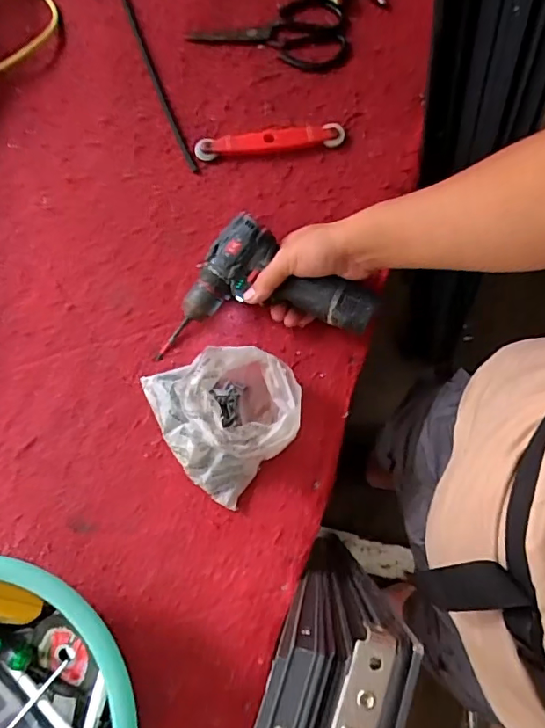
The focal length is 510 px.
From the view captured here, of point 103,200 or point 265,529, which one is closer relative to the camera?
point 265,529

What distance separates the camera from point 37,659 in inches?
21.08

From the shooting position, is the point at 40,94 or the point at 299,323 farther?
the point at 40,94

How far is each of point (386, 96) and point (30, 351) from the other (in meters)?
0.603

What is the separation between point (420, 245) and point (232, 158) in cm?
33.0

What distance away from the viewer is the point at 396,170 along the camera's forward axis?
69.9cm

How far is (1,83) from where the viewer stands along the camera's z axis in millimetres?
737

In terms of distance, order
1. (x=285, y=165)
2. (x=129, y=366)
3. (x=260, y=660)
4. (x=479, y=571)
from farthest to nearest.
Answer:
1. (x=285, y=165)
2. (x=129, y=366)
3. (x=260, y=660)
4. (x=479, y=571)

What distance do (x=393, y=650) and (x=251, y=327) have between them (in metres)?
0.441

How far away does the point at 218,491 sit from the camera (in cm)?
57.6

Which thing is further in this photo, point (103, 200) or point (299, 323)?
point (103, 200)

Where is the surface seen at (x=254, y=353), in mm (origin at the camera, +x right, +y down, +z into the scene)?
(-20, -11, 574)

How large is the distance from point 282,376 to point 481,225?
0.252m

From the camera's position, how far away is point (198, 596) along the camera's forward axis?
57.3 centimetres

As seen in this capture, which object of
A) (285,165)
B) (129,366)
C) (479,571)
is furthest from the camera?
(285,165)

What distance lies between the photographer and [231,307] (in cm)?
63.2

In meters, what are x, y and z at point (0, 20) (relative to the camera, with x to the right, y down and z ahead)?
(-0.405, -0.511, 0.779)

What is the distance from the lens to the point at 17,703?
0.521 metres

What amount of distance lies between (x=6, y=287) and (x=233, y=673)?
1.768 feet

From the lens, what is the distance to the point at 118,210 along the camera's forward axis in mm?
691

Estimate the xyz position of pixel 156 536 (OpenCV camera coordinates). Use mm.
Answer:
(-132, 197, 585)

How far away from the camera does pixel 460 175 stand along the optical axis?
0.470 metres

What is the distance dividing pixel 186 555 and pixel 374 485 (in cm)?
85.3
